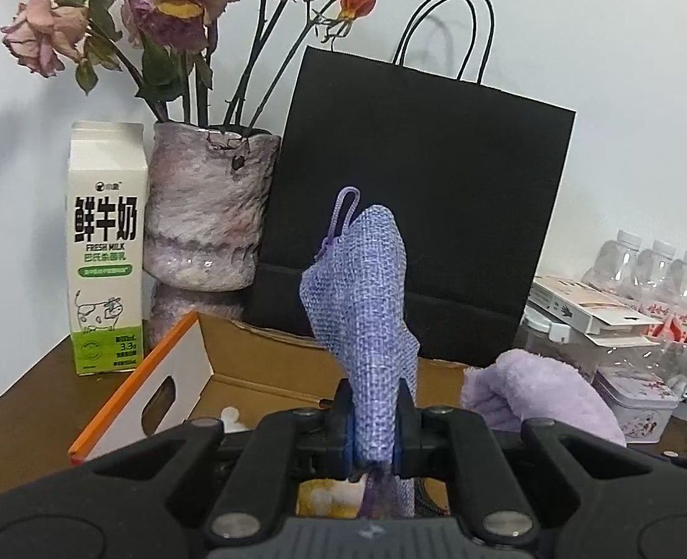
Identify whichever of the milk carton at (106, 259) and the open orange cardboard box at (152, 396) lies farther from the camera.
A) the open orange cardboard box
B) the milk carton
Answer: B
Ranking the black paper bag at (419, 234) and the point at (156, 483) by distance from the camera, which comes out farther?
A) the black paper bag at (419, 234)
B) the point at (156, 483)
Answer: A
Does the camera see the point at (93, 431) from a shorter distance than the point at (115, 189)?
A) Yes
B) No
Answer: A
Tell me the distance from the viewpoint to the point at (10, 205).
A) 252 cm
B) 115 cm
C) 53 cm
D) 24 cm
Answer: C
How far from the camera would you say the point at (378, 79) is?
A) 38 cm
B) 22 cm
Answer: A
